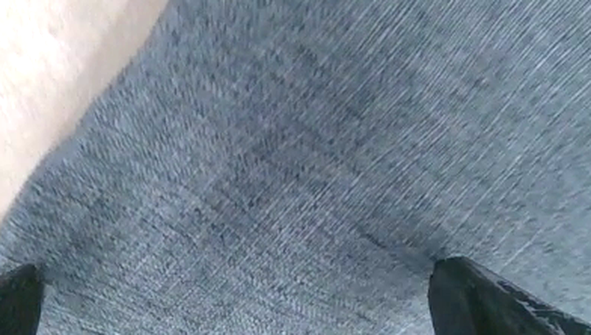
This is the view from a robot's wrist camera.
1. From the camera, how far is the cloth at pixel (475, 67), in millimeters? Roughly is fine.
145 millimeters
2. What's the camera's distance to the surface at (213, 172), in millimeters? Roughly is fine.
160 millimeters
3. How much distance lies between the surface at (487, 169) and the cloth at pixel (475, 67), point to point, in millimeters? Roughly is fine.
26 millimeters
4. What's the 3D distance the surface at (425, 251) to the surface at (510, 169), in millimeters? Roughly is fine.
30 millimeters
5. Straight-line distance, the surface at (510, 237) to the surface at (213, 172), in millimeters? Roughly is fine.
75 millimeters
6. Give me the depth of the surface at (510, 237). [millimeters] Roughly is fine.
161 millimeters
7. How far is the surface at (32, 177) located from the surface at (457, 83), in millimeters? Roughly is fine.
105 millimeters
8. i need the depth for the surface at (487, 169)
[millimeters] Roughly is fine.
156 millimeters
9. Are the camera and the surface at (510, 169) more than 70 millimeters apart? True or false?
true
